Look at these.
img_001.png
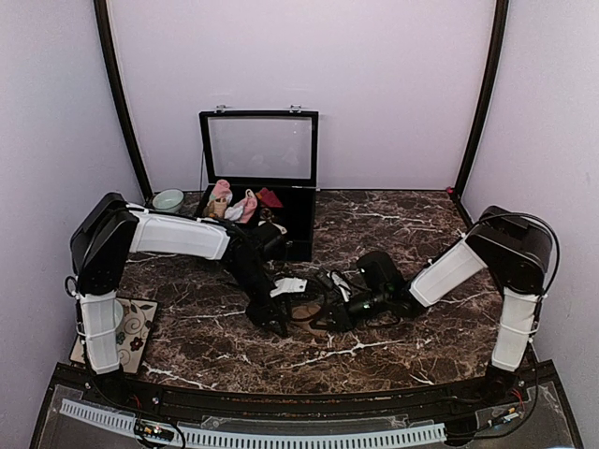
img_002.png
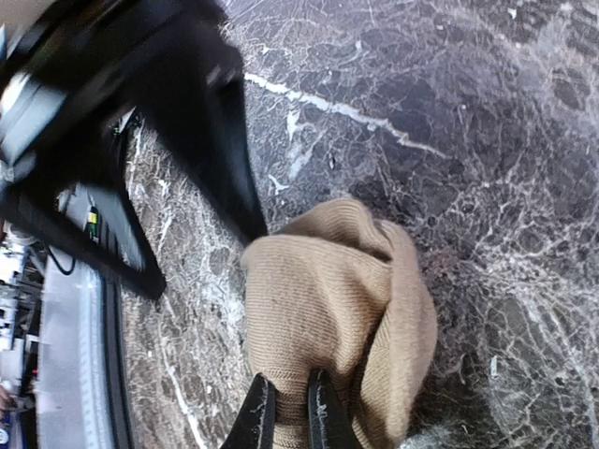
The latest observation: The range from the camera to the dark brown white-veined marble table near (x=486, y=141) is 9.1 centimeters.
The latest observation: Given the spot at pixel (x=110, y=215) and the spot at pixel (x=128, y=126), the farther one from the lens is the spot at pixel (x=128, y=126).
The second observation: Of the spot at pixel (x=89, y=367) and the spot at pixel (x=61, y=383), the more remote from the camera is the spot at pixel (x=61, y=383).
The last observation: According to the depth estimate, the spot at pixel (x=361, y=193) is 12.0 centimeters from the camera.
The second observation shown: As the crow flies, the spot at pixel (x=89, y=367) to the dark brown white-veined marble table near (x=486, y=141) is 35.4 centimeters.
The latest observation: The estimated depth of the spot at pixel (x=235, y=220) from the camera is 10.1 centimeters.
